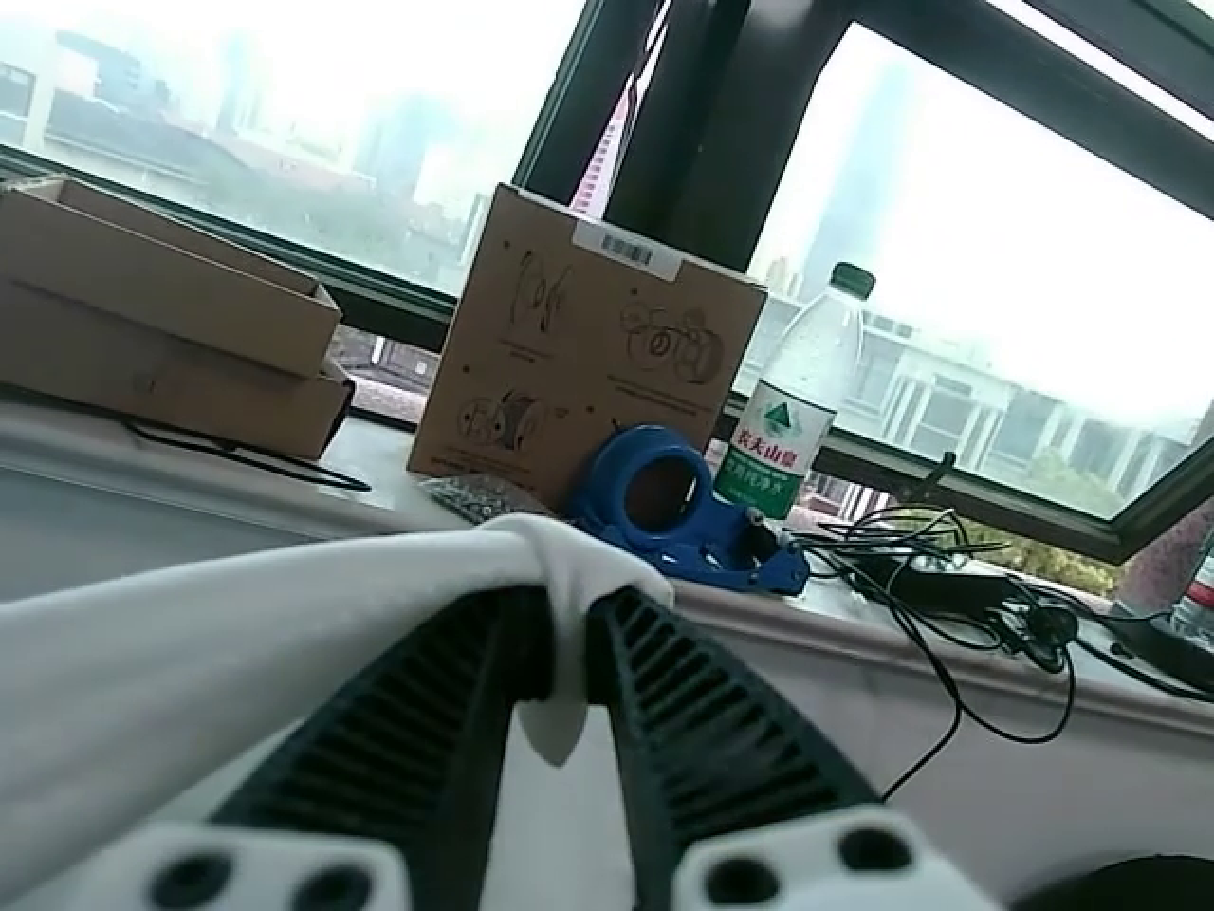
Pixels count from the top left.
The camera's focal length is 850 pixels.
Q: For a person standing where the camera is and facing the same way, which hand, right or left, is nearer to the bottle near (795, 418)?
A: right
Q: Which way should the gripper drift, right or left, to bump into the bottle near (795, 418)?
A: right
